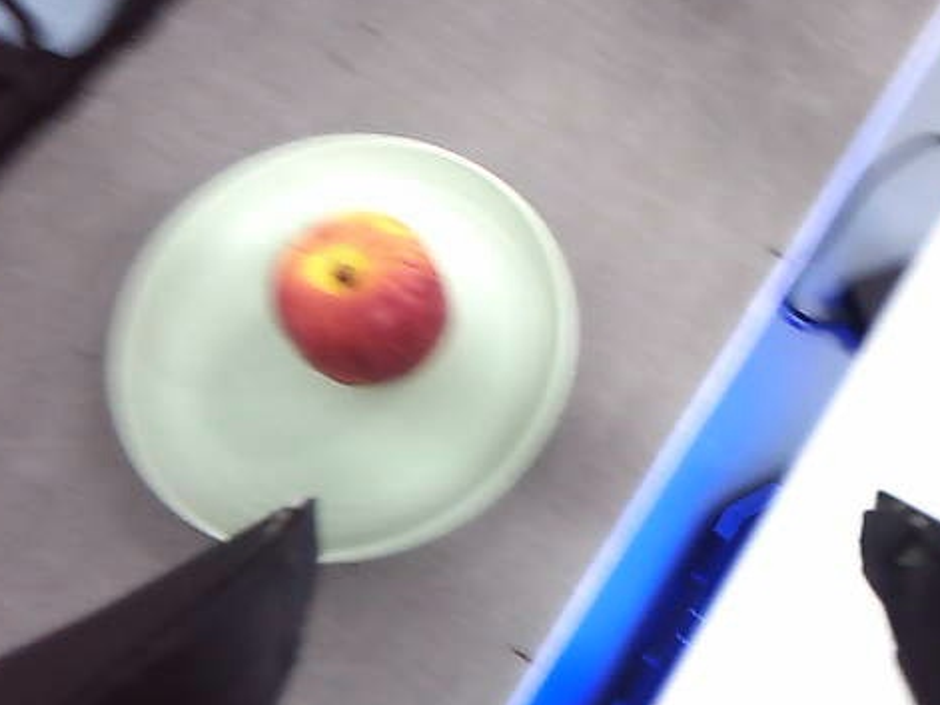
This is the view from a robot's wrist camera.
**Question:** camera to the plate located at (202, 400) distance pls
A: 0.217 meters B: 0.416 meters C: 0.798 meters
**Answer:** B

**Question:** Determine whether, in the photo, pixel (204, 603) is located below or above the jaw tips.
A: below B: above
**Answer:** A

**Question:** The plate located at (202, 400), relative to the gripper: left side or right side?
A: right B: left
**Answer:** B

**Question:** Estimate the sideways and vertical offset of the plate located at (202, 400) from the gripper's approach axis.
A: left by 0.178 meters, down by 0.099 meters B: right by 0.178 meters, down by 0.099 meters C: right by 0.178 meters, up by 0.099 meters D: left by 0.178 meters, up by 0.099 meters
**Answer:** A

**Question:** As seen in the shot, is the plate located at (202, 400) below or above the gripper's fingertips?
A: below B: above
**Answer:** B

